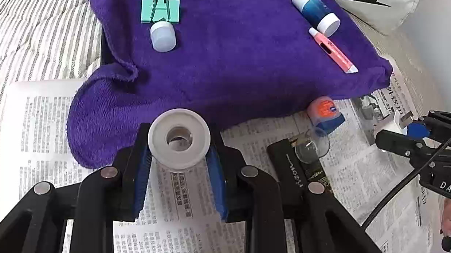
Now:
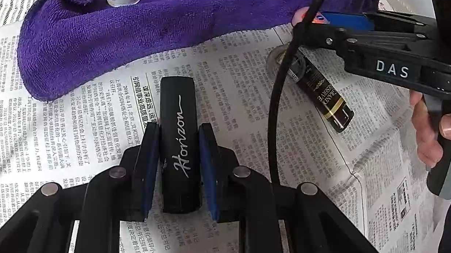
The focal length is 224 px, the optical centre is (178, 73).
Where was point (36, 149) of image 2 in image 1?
hidden
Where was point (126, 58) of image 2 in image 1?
hidden
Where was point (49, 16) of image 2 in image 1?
[101, 101]
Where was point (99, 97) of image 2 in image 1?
hidden
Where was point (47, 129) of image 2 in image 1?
hidden
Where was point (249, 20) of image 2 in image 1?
[273, 112]
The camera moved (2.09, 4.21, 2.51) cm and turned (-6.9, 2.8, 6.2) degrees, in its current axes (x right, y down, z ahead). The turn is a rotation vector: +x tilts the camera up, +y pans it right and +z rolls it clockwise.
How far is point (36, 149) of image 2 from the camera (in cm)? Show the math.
In image 1: hidden, so can't triangulate
Estimated depth ≈ 11.1 cm
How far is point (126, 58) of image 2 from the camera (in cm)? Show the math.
In image 1: hidden, so can't triangulate
Estimated depth ≈ 14.4 cm
